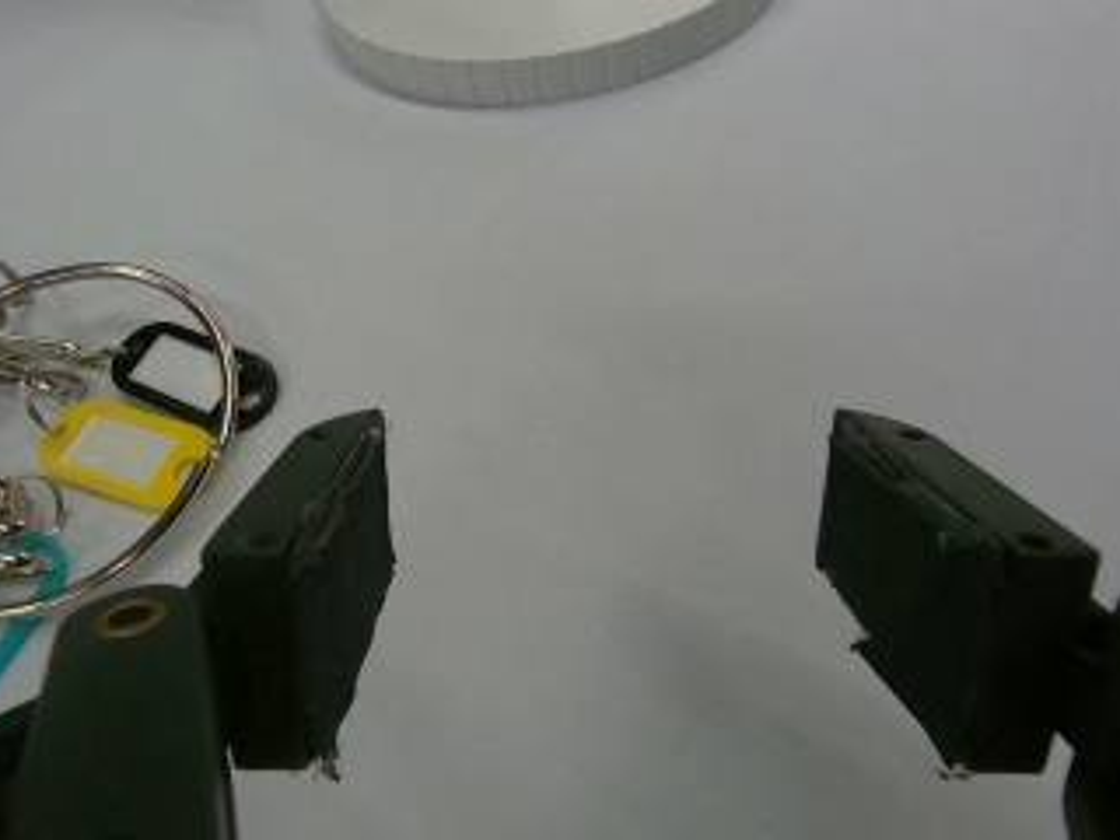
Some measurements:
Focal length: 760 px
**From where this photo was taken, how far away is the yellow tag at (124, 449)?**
~179 millimetres

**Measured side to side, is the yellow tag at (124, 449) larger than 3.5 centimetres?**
no

